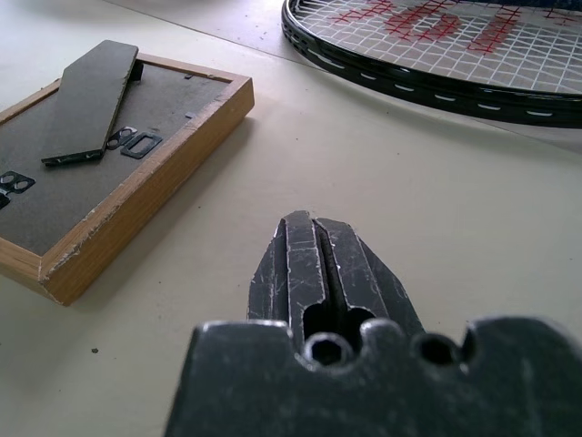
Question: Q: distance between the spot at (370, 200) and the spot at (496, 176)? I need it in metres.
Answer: 0.067m

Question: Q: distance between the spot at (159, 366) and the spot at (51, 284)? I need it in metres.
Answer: 0.048m

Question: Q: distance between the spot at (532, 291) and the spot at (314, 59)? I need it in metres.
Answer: 0.200m

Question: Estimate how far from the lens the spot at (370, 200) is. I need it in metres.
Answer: 0.166m

